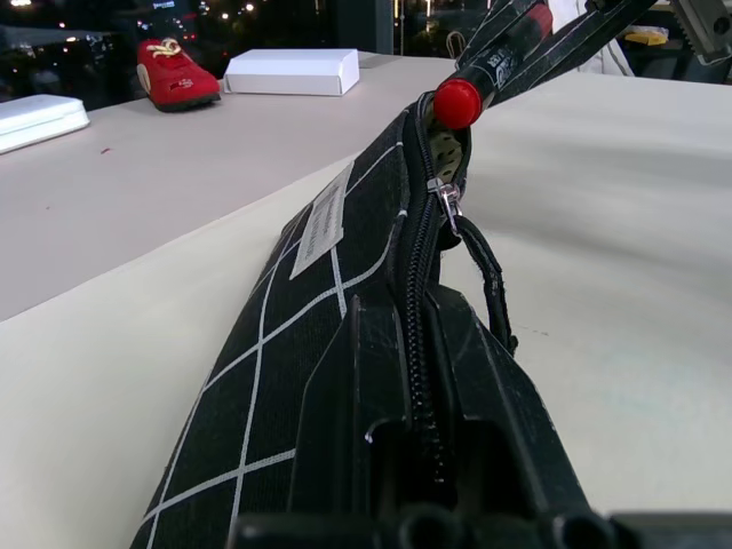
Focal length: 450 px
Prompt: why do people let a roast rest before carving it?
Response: resting lets the juices settle back into the meat so it stays moist when you slice it.

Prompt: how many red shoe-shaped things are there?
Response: just one

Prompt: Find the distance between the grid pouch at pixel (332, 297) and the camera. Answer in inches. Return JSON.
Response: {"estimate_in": 4.9}

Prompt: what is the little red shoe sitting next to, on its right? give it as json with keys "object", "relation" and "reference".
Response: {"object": "red shoe", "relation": "next to", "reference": "white box"}

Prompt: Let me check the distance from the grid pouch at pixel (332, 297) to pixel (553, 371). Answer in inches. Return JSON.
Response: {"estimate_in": 4.3}

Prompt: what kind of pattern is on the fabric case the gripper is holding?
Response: white grid lines on black

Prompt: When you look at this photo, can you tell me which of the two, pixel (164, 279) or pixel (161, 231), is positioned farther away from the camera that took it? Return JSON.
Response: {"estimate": "pixel (161, 231)"}

